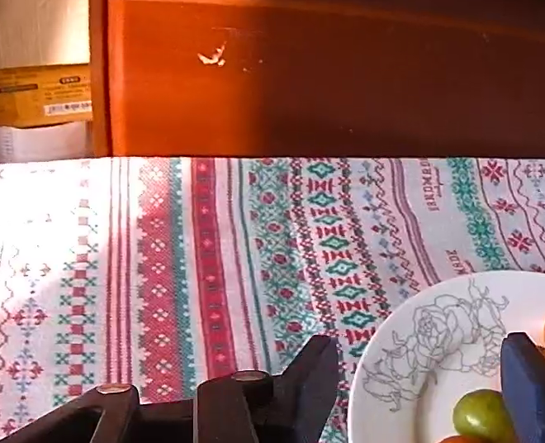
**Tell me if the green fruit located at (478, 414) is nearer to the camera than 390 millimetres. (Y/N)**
Y.

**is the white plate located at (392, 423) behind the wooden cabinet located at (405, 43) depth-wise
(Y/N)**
N.

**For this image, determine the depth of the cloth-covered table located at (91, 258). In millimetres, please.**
317 millimetres.

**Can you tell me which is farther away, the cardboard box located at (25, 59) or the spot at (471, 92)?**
The cardboard box located at (25, 59).

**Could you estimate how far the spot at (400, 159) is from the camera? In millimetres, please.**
376 millimetres.

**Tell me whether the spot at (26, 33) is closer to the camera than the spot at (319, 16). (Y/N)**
N.

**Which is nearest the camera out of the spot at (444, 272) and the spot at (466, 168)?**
The spot at (444, 272).

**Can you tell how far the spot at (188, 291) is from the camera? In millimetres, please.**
308 millimetres.

